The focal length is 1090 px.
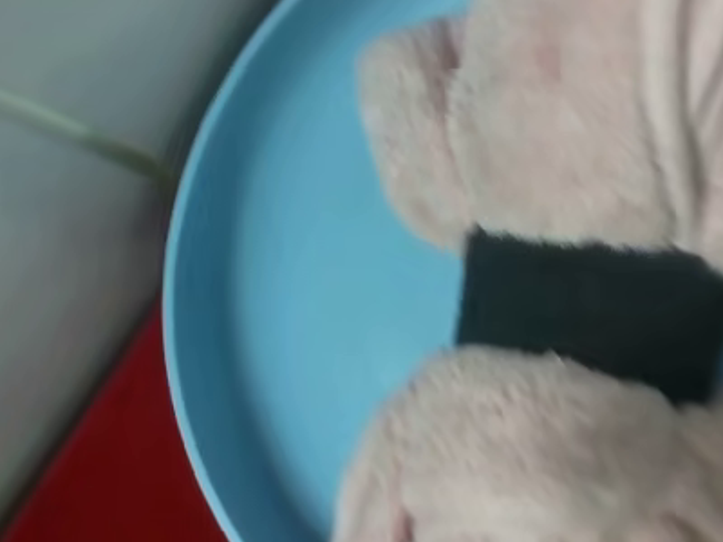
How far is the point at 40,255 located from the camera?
29.6cm

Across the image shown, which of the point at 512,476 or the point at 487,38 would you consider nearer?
the point at 512,476

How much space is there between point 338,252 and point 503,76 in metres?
0.090

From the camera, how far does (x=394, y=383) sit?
0.953 feet

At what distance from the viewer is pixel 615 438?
19.7 centimetres

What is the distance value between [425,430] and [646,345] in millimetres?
46

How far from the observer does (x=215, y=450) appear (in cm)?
27.9

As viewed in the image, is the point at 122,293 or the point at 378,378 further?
the point at 122,293

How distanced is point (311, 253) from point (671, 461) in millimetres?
130

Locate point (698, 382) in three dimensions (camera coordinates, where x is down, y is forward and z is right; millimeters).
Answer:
(22, 216, 66)

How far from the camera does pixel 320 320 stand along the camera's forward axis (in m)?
0.300

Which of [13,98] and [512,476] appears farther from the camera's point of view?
[13,98]

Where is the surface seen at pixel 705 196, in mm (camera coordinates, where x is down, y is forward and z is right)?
(-14, 211, 65)

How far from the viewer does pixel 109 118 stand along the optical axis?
0.939 ft

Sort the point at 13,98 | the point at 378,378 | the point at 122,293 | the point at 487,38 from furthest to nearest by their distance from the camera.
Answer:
the point at 122,293, the point at 378,378, the point at 13,98, the point at 487,38

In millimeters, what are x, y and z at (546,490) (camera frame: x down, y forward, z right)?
(38, 191, 32)

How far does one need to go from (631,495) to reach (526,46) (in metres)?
0.090

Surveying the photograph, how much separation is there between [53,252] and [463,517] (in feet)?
0.502

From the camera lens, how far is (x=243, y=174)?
0.994 ft

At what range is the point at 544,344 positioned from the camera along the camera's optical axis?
0.218m

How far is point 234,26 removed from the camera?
30.4 cm

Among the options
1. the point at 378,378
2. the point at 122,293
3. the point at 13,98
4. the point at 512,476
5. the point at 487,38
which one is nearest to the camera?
the point at 512,476

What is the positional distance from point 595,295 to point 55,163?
0.472 ft
